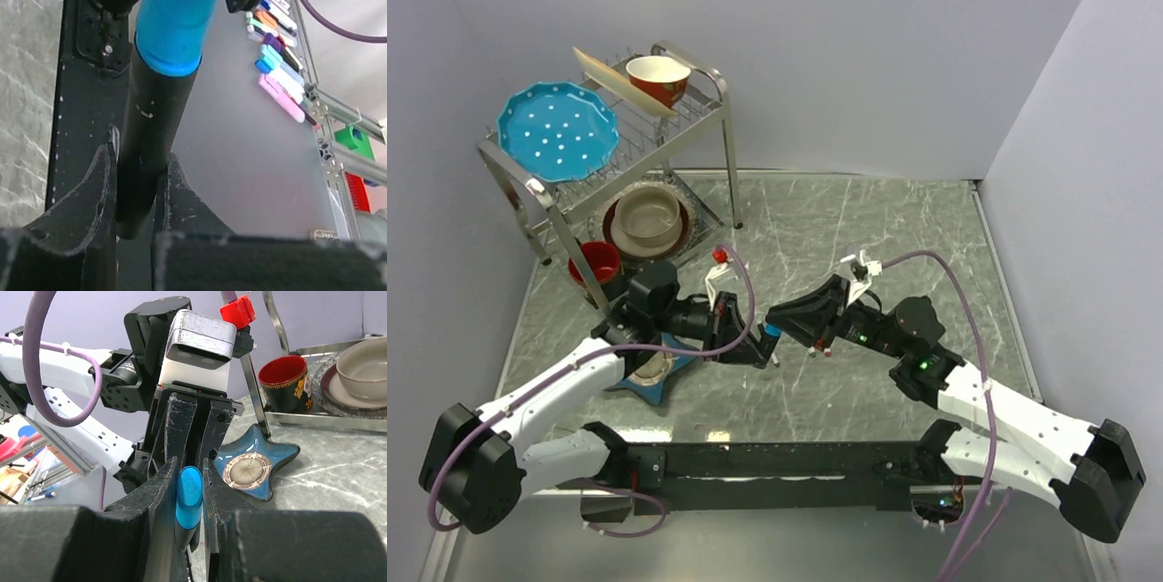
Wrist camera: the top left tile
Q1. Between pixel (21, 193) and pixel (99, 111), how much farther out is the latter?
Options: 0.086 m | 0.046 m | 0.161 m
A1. 0.086 m

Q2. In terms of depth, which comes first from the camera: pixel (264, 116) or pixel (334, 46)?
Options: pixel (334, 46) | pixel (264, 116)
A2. pixel (264, 116)

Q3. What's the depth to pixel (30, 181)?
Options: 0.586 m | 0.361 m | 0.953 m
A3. 0.361 m

